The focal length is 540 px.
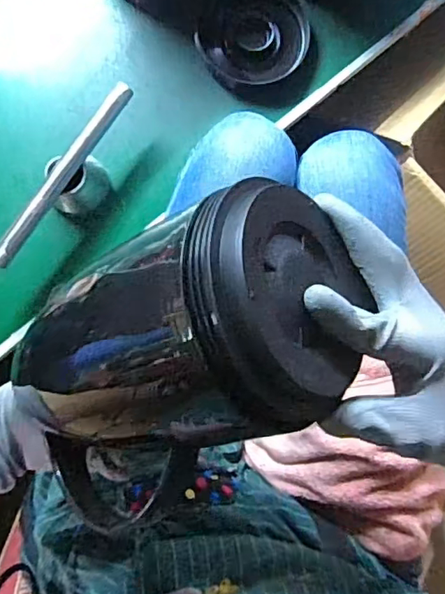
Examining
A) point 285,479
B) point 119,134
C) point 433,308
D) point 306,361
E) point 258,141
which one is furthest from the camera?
point 119,134

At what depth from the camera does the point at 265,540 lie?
1.424ft

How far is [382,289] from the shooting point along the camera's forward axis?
0.304 meters

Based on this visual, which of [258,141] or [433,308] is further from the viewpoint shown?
[258,141]

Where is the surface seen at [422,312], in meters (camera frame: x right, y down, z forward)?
(0.114, 0.008, 0.301)

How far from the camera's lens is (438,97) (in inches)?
24.25

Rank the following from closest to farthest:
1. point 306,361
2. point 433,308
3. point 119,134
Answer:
1. point 306,361
2. point 433,308
3. point 119,134

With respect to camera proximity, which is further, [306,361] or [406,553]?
[406,553]

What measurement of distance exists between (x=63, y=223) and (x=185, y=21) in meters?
0.253

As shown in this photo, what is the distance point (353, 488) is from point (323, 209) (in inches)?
10.92

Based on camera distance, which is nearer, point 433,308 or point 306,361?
point 306,361

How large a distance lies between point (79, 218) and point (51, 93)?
5.46 inches

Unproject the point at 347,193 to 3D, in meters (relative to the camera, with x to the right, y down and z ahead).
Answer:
(0.108, -0.089, 0.453)

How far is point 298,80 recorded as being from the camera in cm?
57.2

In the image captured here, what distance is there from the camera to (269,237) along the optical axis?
0.259 meters

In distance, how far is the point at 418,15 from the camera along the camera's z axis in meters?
0.567

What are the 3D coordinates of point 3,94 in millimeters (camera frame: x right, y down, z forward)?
(-231, -216, 579)

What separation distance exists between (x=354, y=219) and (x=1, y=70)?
45.8 centimetres

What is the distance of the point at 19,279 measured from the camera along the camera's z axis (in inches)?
23.02

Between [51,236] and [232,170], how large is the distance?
224mm

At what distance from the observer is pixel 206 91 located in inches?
22.68

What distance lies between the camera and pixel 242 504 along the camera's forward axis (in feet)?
1.490

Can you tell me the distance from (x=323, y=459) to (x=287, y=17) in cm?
44.7
